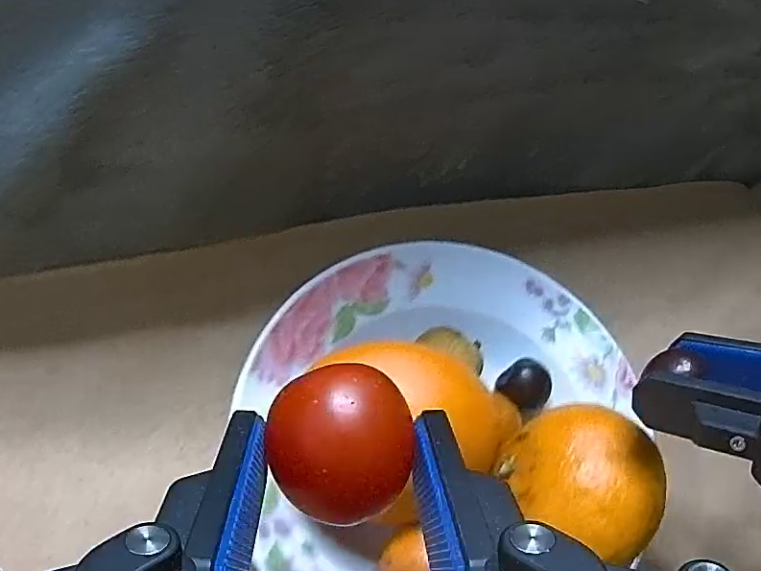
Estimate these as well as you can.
Question: Mirror this picture across its vertical midline: is the cloth seen at (76,419) now left or right of centre?
A. right
B. left
Answer: A

Question: Which way, right or left, should the view swing so the shot moves off the large orange seen at (582,471) and onto the red tomato seen at (338,428)?
A. left
B. right
Answer: A

Question: To move the cloth seen at (76,419) farther from the frame's centre, would a right or left pan of the camera help?
A. right
B. left
Answer: A

Question: In a mirrored, selfie-style preview of this shot, which way from the red tomato seen at (338,428) is the large orange seen at (582,471): right or left?
A. left
B. right
Answer: A

